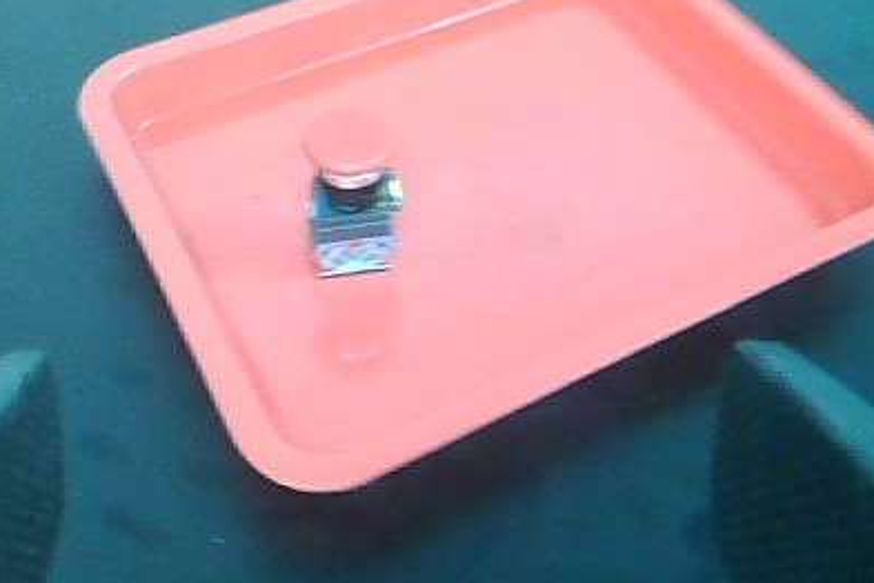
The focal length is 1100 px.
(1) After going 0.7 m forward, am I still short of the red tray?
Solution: No
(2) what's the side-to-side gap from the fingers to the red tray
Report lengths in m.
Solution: 0.115 m to the right
